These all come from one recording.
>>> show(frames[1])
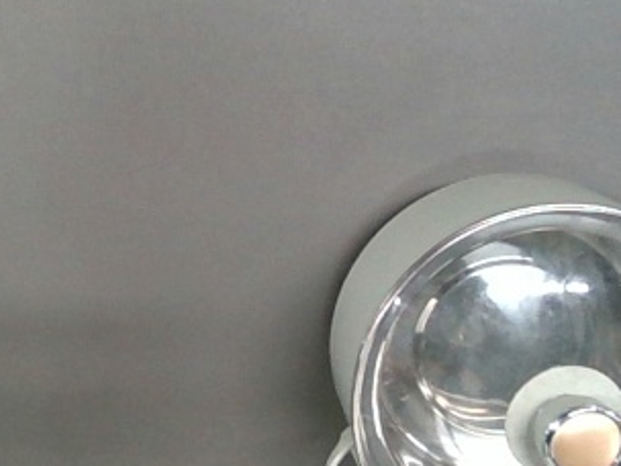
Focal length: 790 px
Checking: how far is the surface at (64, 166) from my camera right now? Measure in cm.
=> 57.3
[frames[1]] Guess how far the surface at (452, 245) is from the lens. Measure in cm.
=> 47.4
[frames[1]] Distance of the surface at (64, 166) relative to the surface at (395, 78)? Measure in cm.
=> 24.9
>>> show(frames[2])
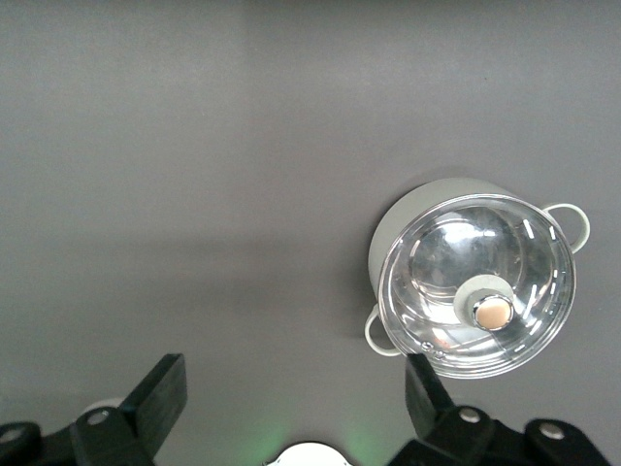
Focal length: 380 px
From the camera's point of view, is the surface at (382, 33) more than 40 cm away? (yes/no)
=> yes
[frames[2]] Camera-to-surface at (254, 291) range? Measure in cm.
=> 61.9
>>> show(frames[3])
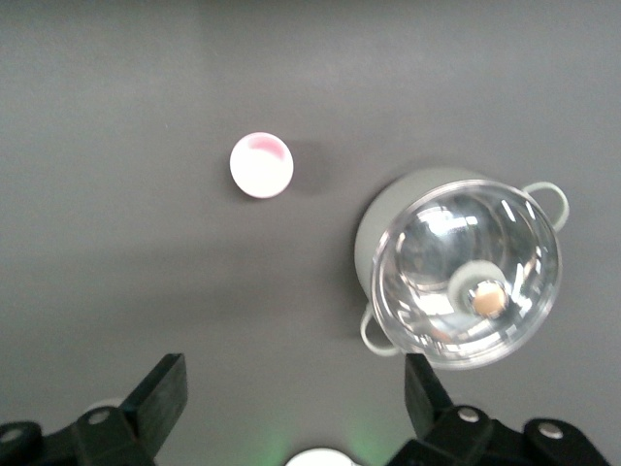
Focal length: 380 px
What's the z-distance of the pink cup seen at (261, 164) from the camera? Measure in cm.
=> 52.0
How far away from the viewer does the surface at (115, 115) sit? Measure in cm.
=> 50.7
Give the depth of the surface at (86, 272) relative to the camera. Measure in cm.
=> 56.6
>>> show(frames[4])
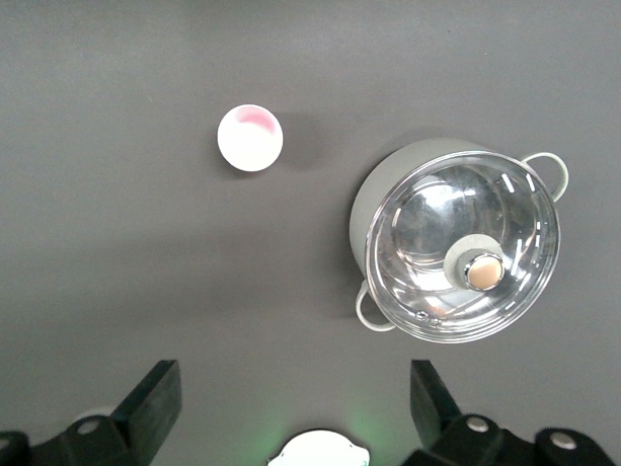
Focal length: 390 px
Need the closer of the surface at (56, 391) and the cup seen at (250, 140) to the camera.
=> cup seen at (250, 140)
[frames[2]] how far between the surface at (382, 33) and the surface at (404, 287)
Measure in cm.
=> 34.9
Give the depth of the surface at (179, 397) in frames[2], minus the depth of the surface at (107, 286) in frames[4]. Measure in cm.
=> -45.1
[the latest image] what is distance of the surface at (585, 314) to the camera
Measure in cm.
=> 66.2
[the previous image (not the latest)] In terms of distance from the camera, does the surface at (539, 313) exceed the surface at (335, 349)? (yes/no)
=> no
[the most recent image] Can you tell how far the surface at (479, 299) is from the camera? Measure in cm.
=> 51.6
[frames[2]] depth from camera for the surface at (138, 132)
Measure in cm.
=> 55.7
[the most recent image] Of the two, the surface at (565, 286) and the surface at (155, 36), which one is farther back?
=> surface at (565, 286)
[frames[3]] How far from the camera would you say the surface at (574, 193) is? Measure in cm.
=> 57.8
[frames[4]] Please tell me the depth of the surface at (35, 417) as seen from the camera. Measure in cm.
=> 66.2
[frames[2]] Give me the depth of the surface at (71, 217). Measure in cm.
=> 60.0
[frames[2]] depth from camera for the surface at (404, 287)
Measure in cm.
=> 52.4
